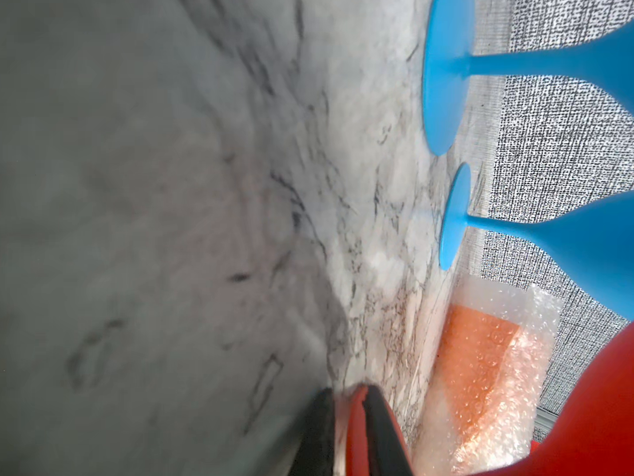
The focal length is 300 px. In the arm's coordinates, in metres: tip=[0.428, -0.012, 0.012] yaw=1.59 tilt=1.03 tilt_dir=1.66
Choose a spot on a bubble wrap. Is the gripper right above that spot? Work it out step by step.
Bubble wrap: pixel (497, 341)
Where the gripper would land: (333, 395)
Offset right in the picture ≈ 0.180 m
Offset up in the picture ≈ -0.097 m, after correcting for the viewing angle (in raw pixels, the point is above the landing spot)
Picture right, in the arm's axes = (cos(yaw), sin(yaw)) = (cos(1.59), sin(1.59)) = (-0.019, 1.000)
Picture up, in the arm's axes = (-sin(yaw), cos(yaw)) = (-1.000, -0.019)
Move = offset right × picture right + offset up × picture up = 0.180 × (-0.019, 1.000) + (-0.097) × (-1.000, -0.019) = (0.094, 0.182) m
Goal = tip + move = (0.428, -0.012) + (0.094, 0.182) = (0.522, 0.170) m
Distance to move = √(0.094² + 0.182²) = 0.205 m
Lined up (within 0.02 m)? 0.205 ≥ 0.02, so no
